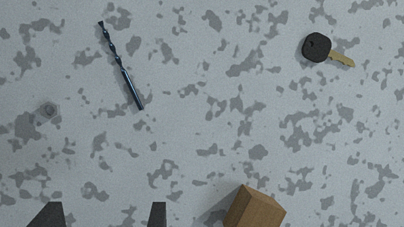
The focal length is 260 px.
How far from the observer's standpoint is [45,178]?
0.167m

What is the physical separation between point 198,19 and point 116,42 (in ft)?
0.179

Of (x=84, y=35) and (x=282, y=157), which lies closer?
(x=84, y=35)

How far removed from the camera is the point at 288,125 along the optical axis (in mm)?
185

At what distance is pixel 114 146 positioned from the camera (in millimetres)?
171

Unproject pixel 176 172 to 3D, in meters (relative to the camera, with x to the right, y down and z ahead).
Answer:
(-0.017, 0.040, 0.178)

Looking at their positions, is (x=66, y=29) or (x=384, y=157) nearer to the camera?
(x=66, y=29)

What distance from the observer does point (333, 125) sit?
0.189 m

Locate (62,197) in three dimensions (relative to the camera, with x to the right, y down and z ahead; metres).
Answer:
(-0.090, 0.054, 0.170)

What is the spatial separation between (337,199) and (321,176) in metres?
0.022

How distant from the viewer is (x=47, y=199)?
0.169m

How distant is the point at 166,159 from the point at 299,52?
11.6 centimetres

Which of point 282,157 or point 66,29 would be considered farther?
point 282,157

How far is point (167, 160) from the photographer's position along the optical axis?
0.577 ft

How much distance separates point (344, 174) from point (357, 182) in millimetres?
13

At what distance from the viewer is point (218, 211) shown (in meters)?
0.184

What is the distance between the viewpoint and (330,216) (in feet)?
0.640
